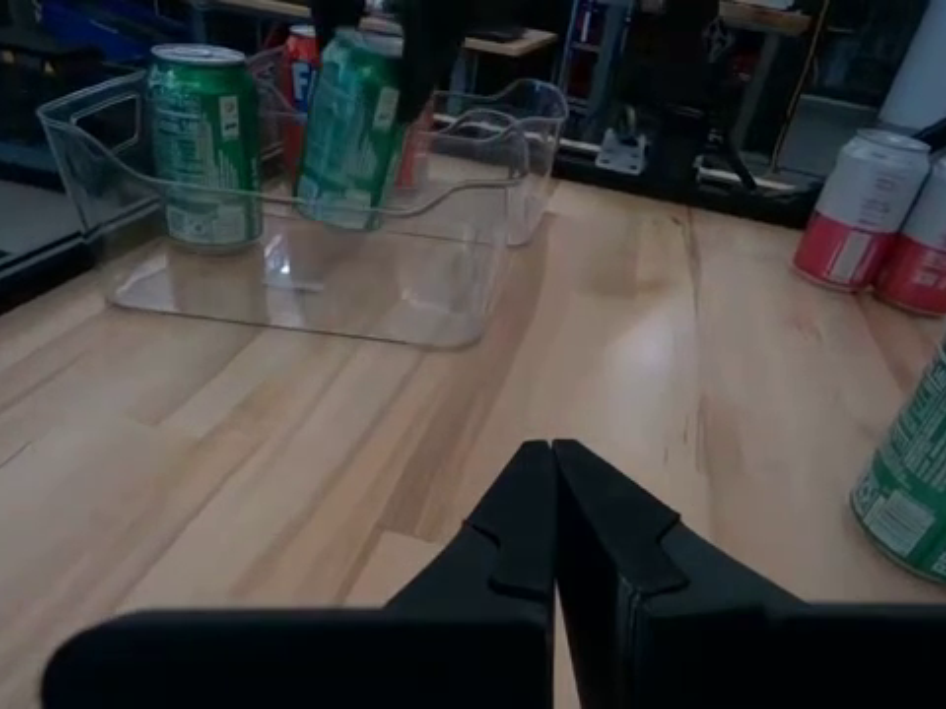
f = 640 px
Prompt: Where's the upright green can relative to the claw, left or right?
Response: left

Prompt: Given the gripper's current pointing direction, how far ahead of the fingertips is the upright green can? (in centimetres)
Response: approximately 31.5 cm

